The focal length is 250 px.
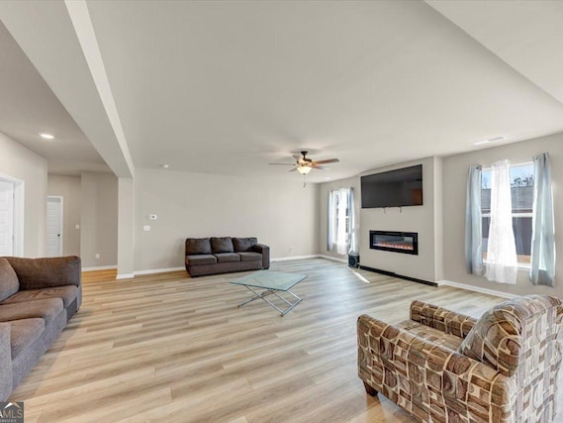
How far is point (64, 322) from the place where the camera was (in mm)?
2886

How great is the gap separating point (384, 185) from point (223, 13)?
17.8 feet

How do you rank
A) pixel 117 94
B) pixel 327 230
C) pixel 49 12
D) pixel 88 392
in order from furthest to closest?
1. pixel 327 230
2. pixel 117 94
3. pixel 88 392
4. pixel 49 12

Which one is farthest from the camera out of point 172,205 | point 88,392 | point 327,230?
point 327,230

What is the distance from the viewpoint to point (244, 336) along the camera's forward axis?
2854mm

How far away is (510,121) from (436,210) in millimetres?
2222

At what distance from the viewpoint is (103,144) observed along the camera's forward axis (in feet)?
10.3

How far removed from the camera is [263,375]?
84.8 inches

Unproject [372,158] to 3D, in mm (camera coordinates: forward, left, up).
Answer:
(5186, -1890, 1114)

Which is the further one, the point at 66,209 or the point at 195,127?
the point at 66,209

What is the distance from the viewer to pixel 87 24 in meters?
1.46

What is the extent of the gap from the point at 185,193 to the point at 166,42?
5223 mm

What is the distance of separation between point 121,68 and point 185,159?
3.34 meters

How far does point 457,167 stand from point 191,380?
5616 mm

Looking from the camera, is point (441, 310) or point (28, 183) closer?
point (441, 310)

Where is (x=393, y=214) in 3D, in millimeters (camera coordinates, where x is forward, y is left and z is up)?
(5994, -2681, -71)

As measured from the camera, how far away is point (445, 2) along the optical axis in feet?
4.19

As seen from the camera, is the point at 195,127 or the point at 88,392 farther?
the point at 195,127

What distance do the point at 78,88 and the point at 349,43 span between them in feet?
6.62

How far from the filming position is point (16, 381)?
1.86 m

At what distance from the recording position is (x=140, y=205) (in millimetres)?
6124

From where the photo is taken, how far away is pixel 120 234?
559 cm

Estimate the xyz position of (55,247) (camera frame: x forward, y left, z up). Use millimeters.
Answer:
(6640, 6179, -974)
